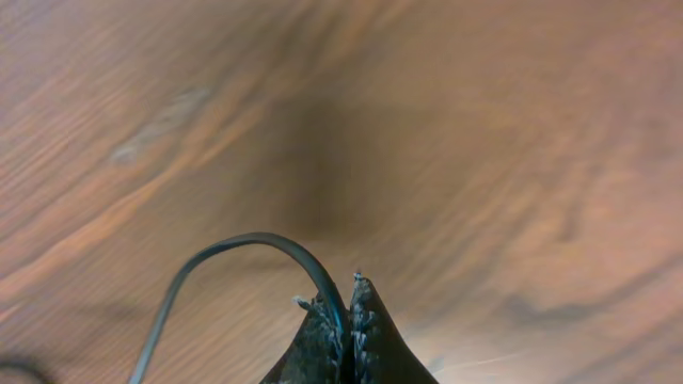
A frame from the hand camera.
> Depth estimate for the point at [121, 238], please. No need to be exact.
Around 9 inches
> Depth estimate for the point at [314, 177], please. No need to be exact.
Around 9 inches
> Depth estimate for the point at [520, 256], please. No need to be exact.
Around 8 inches
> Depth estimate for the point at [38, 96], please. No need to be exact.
Around 10 inches
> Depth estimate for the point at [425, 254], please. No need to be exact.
Around 8 inches
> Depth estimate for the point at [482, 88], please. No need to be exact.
Around 9 inches
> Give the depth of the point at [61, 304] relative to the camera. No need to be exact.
Around 9 inches
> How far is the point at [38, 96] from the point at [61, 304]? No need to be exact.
Around 6 inches
